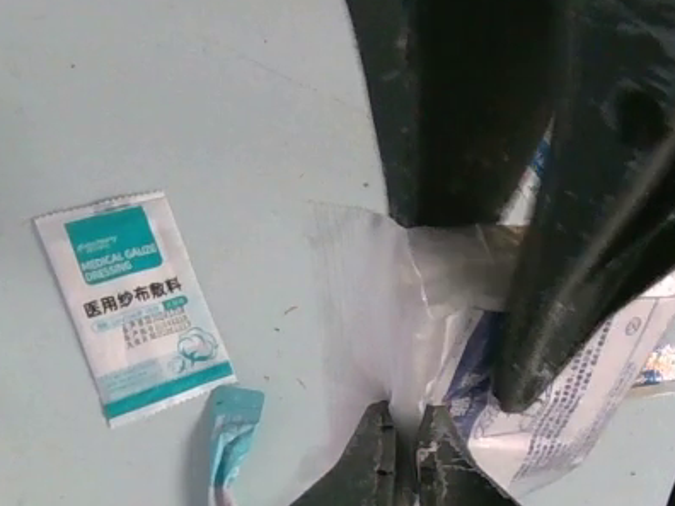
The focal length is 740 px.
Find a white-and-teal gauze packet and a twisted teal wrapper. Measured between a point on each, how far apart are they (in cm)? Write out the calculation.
White-and-teal gauze packet: pixel (132, 305), depth ≈ 33.8 cm
Twisted teal wrapper: pixel (230, 440), depth ≈ 33.7 cm
Difference in the image plane ≈ 7.7 cm
Depth difference = 33.8 - 33.7 = 0.1 cm
Total distance = √(difference in the image plane² + depth difference²) = √(7.7² + 0.1²) = 7.7 cm
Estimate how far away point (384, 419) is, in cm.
13.1
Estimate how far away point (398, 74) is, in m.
0.122
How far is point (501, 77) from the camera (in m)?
0.132
